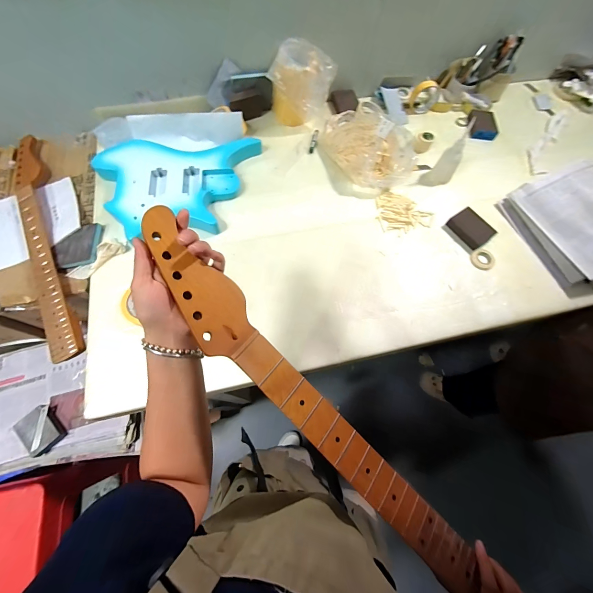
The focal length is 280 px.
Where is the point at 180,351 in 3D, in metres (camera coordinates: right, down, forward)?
(-0.127, 0.060, 0.306)

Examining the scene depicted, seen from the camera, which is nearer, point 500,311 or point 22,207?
point 500,311

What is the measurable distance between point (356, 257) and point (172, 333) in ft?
1.555

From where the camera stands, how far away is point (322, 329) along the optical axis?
0.602 metres

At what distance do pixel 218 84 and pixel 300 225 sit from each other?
0.453 metres

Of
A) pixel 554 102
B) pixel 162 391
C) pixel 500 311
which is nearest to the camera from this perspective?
pixel 162 391

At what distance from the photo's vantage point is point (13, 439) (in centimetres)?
66.9

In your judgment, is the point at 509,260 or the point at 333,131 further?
the point at 333,131

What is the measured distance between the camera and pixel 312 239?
68.6 centimetres

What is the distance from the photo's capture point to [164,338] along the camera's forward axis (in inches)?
11.87

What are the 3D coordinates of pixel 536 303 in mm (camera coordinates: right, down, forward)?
(539, 17, 629)

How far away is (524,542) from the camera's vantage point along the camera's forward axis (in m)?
0.953

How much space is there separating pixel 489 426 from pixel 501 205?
0.810 meters

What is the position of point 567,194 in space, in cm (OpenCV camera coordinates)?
(65.7, -24.7, 67.9)

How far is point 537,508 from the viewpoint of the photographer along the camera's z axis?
39.92 inches

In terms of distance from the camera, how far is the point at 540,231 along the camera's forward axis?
2.239 ft

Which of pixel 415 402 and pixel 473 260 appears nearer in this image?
pixel 473 260

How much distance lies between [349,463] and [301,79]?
83.3 centimetres

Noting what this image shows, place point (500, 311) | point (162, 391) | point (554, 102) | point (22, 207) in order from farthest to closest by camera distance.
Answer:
point (554, 102) > point (22, 207) > point (500, 311) > point (162, 391)

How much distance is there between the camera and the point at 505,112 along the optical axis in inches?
34.63

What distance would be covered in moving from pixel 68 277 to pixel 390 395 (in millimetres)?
1186

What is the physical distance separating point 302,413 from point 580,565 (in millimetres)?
1343

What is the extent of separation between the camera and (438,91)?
0.833 metres
